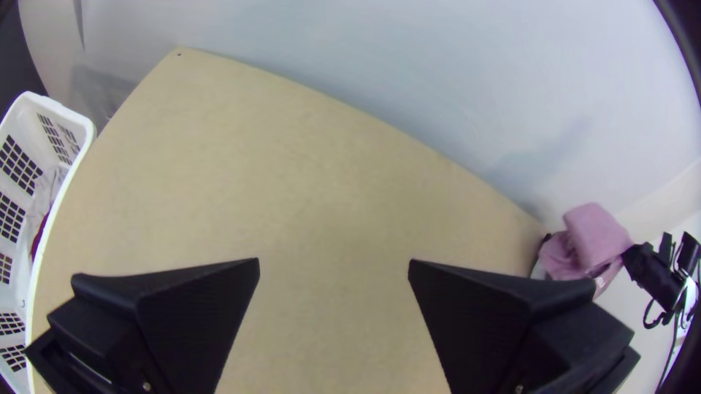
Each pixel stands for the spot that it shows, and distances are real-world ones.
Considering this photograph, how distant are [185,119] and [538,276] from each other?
81.4 centimetres

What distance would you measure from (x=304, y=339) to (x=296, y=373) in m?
0.047

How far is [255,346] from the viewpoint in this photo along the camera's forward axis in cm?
24.9

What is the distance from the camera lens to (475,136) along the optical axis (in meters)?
0.463

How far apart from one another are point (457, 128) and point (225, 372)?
0.570 m

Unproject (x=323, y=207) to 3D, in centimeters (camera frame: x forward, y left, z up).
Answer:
(34.7, 1.3, -0.8)

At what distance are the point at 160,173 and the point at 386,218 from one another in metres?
0.334

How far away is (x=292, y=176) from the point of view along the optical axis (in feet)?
1.141

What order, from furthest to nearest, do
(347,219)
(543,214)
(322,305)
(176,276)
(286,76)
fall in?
(543,214), (286,76), (347,219), (322,305), (176,276)

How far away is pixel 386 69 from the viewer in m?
0.381

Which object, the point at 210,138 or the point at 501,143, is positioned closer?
the point at 210,138

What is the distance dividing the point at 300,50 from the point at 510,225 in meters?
0.610

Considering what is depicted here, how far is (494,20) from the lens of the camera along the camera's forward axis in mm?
240

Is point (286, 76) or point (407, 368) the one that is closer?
point (407, 368)

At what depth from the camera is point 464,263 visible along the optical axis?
0.409 metres

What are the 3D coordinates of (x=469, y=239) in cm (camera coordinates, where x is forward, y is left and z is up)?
(43.5, -26.5, -7.4)

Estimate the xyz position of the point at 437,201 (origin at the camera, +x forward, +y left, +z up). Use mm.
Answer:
(436, -191, 0)

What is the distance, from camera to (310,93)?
1.367 feet

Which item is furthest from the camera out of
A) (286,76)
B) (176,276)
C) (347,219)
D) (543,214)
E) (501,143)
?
(543,214)

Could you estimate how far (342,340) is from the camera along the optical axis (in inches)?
11.37

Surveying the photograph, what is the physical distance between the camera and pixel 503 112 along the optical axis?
0.389 m

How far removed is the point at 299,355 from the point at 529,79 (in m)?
0.560

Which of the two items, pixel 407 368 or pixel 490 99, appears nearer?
pixel 407 368
